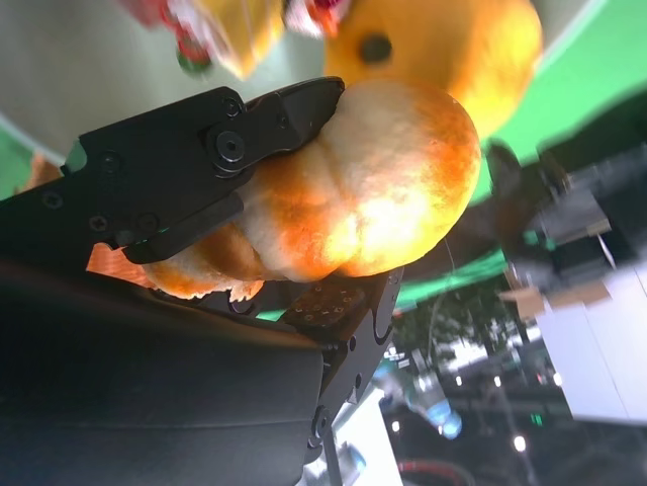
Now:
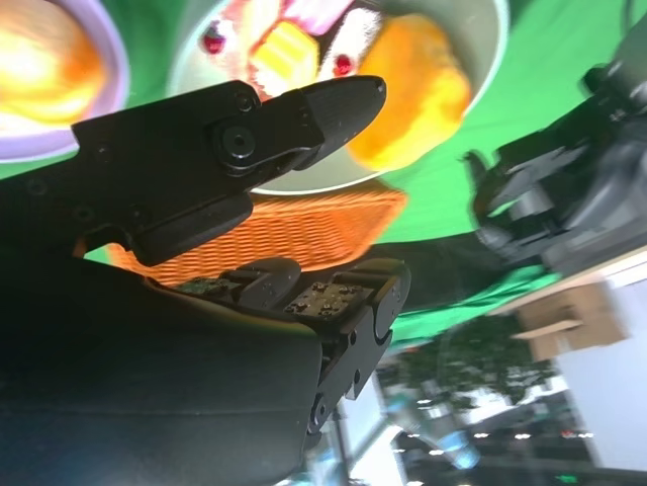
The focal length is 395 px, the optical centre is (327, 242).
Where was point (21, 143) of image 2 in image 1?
out of view
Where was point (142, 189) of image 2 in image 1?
on the gripper
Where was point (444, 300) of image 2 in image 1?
[434, 270]
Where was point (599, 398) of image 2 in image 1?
[575, 353]
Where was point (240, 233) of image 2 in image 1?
hidden
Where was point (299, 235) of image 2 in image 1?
hidden
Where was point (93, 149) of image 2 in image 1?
on the gripper
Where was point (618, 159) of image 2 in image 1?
out of view
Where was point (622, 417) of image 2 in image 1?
[594, 371]
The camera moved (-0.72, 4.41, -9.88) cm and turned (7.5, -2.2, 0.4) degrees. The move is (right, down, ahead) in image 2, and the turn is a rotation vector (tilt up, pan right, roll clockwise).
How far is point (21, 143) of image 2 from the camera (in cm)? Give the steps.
Same point in image 1: out of view, so can't triangulate
Depth ≈ 28.9 cm
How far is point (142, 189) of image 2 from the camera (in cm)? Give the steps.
Same point in image 1: it moves with the camera, so can't triangulate
Depth ≈ 7.1 cm
